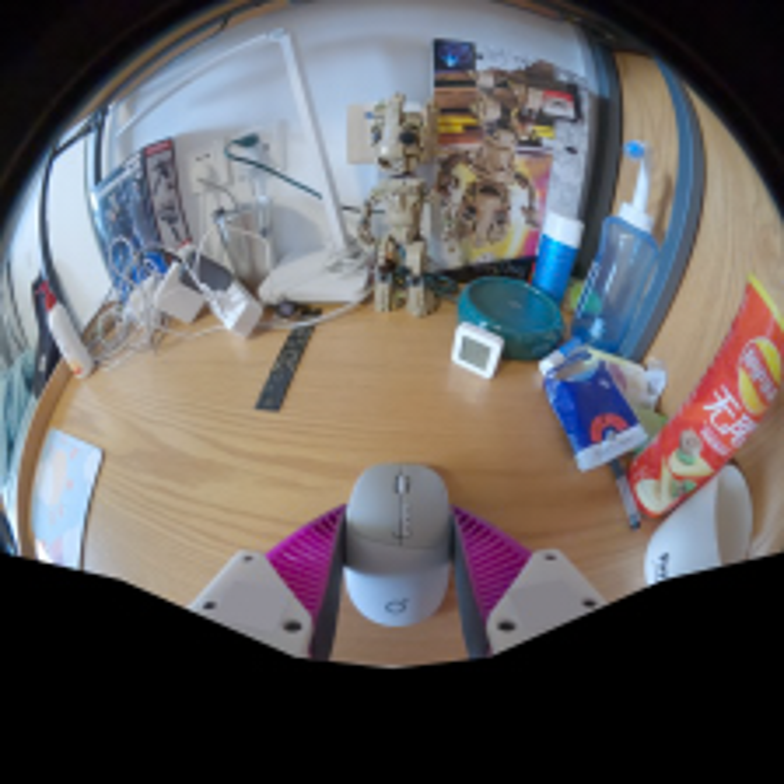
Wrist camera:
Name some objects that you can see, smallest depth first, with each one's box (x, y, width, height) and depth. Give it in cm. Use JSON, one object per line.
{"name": "blue snack packet", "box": [542, 350, 106, 122], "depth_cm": 21.5}
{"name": "robot figurine", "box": [357, 94, 81, 221], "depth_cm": 22.0}
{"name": "clear blue bottle", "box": [570, 144, 88, 210], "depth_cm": 23.8}
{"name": "small white digital clock", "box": [452, 322, 52, 56], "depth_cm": 26.7}
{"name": "blue cylindrical bottle", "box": [532, 210, 52, 94], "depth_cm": 27.1}
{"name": "teal round container", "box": [458, 276, 106, 84], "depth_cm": 29.9}
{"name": "white power adapter", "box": [210, 280, 52, 56], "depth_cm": 30.7}
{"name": "black ruler", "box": [256, 326, 59, 84], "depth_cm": 31.7}
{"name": "white power adapter", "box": [154, 262, 52, 60], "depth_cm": 32.1}
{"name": "white desk lamp", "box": [116, 28, 252, 276], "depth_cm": 37.4}

